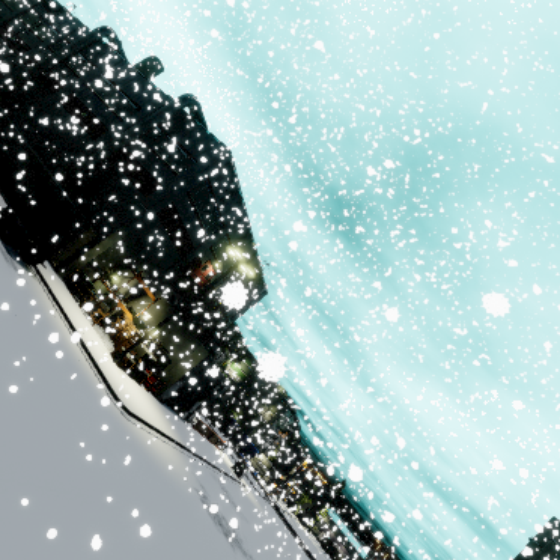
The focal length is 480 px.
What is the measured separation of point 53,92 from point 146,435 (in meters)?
31.8

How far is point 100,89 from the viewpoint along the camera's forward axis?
39212mm

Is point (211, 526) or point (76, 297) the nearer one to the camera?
point (211, 526)

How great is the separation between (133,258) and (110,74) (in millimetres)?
28518

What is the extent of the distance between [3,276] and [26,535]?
43.5 feet

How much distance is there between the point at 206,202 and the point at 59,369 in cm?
2221

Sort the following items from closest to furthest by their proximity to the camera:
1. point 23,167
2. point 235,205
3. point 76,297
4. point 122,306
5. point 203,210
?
point 23,167 → point 76,297 → point 122,306 → point 203,210 → point 235,205

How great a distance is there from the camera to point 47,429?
1245 cm

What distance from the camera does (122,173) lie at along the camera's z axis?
34467mm

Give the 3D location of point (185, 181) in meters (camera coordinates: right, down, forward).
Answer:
(-6.98, -7.19, 33.37)

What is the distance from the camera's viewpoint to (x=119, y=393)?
76.7 ft

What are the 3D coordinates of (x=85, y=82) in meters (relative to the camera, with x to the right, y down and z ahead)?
(-17.51, -17.63, 39.40)

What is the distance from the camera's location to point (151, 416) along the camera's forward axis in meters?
27.6

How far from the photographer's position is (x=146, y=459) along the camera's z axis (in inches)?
817

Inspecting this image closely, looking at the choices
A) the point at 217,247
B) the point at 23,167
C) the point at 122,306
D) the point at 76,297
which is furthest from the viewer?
the point at 217,247

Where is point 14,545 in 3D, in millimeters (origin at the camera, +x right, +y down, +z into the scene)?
(-4351, 4225, 7892)

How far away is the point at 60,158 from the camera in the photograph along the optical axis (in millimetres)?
35744

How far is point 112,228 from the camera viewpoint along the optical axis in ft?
105

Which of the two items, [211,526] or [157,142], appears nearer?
[211,526]

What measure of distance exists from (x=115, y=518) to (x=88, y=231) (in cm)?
1612

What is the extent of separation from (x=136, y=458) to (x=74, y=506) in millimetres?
8500

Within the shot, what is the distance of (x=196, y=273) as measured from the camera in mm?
43111

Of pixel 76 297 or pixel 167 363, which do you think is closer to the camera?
pixel 76 297
